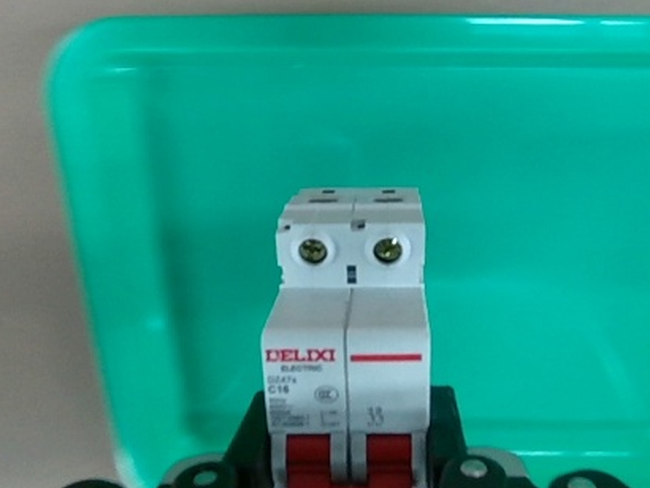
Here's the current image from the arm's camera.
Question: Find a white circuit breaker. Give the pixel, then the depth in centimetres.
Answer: column 349, row 324, 13.7 cm

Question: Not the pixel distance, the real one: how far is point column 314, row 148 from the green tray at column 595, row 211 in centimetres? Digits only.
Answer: 13.5

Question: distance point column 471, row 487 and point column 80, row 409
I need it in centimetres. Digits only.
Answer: 31.2

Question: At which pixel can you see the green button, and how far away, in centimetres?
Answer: no green button in view

